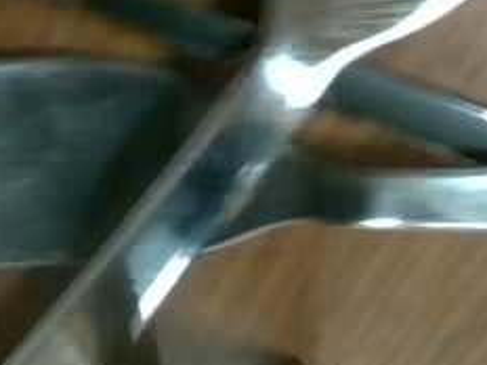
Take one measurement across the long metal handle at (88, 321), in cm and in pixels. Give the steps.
Physical span ≈ 1.2 cm
Endpoints: (61, 299), (128, 354)
Span in the image = √((128 - 61)² + (354 - 299)²) = 87 px
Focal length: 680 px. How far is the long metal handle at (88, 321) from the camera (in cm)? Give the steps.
Depth = focal length · physical span / span in the image = 680 · 1.2 / 87 = 9.4 cm
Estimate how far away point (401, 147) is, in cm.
8.5
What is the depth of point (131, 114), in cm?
8.1
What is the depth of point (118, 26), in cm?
7.8
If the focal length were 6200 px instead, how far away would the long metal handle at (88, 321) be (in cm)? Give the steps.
Depth = focal length · physical span / span in the image = 6200 · 1.2 / 87 = 85.5 cm
